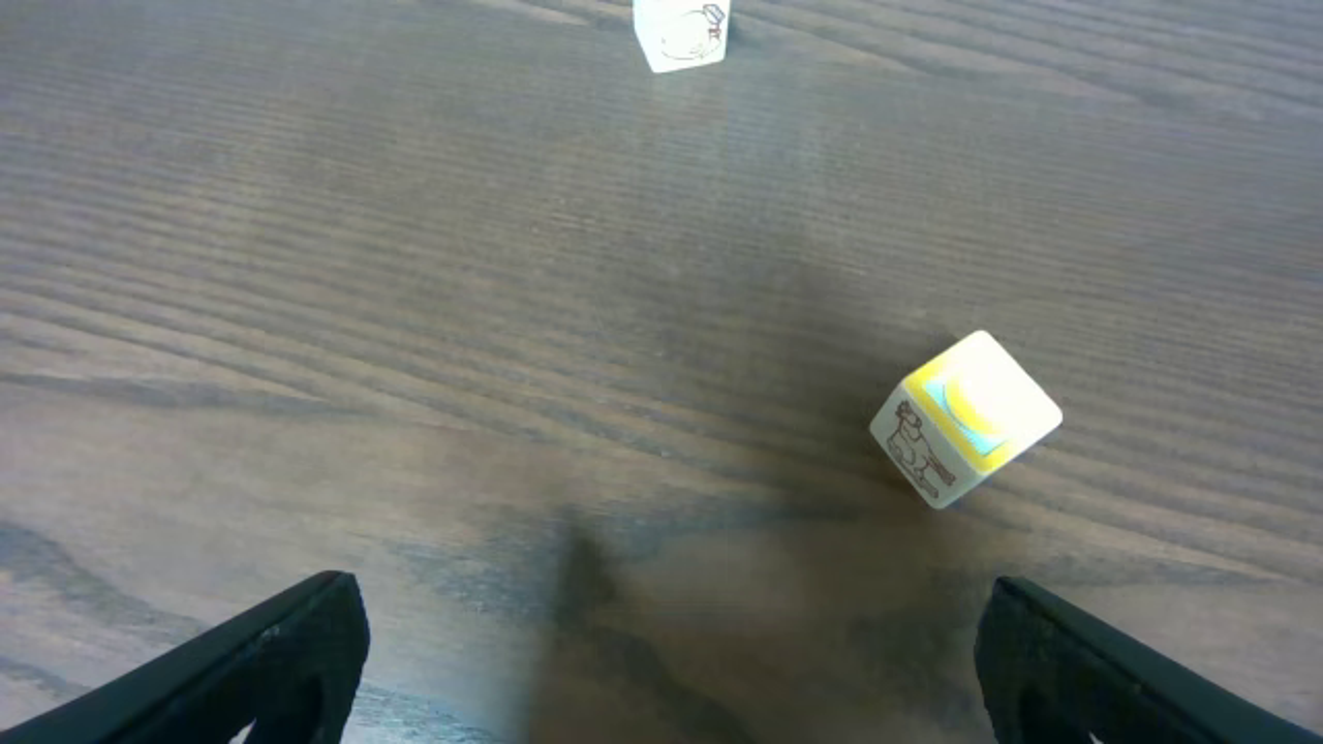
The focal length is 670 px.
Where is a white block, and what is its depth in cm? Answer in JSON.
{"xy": [966, 414], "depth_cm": 16.2}
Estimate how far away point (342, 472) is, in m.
0.187
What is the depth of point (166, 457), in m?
0.188
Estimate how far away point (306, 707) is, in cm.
8.3
